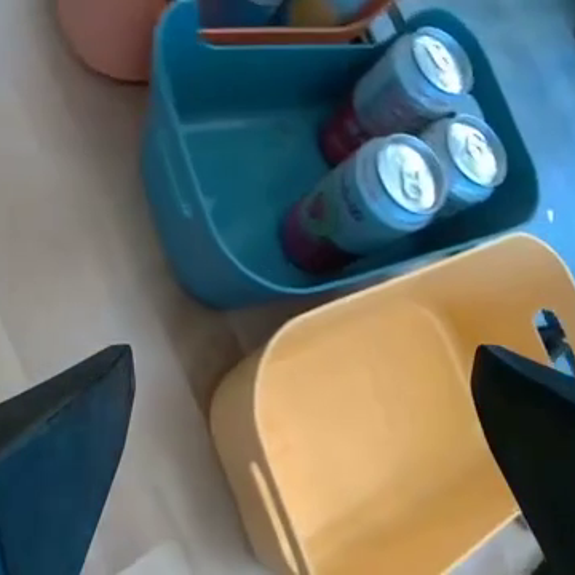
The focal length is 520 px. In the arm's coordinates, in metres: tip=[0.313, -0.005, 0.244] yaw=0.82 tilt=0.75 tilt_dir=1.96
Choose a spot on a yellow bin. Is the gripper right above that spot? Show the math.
Yellow bin: pixel (393, 417)
Spot straight below the gripper: (133, 428)
Offset right in the picture ≈ 0.206 m
Offset up in the picture ≈ 0.013 m
Picture right, in the arm's axes = (cos(yaw), sin(yaw)) = (cos(0.82), sin(0.82)) = (0.682, 0.731)
Picture up, in the arm's axes = (-sin(yaw), cos(yaw)) = (-0.731, 0.682)
Move = offset right × picture right + offset up × picture up = 0.206 × (0.682, 0.731) + 0.013 × (-0.731, 0.682) = (0.131, 0.159) m
Target = tip + move = (0.313, -0.005) + (0.131, 0.159) = (0.444, 0.154) m
Length of the move = √(0.131² + 0.159²) = 0.206 m
Lined up (within 0.02 m)? 0.206 ≥ 0.02, so no
